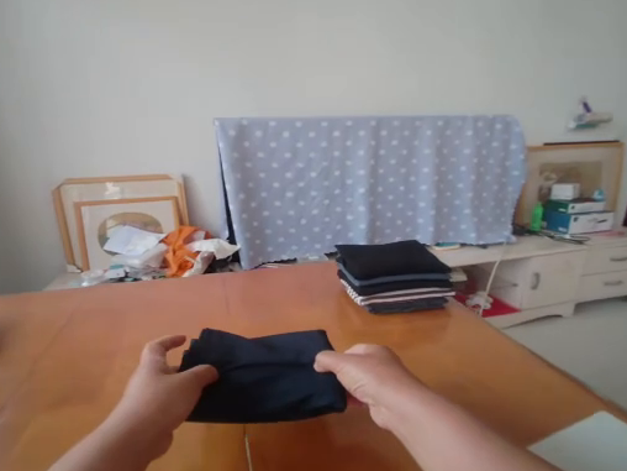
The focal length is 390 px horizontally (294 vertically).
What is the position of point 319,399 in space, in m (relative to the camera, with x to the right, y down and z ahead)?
(0.005, 0.217, 0.410)

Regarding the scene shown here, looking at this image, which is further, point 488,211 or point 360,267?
point 488,211

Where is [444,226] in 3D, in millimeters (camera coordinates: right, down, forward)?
(589, -57, 1792)

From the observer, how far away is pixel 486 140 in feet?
5.56

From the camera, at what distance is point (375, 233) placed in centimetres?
170.6

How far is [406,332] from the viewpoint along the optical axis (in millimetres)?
682

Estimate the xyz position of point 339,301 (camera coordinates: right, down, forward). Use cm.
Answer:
(5.4, 17.6, 82.3)

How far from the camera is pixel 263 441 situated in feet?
1.55

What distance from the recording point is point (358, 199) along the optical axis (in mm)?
1584

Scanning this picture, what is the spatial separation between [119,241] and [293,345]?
52.63 inches

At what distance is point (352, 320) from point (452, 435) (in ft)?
1.43

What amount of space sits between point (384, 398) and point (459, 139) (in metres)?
1.60

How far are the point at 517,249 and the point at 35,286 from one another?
211.0cm

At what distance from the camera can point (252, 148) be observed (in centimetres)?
138.3

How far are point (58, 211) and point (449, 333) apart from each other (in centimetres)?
159.1

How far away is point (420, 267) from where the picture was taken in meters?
0.75

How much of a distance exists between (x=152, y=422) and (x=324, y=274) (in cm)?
64.3

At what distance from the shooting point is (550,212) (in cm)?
211.1

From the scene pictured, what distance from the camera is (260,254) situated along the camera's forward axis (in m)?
1.57
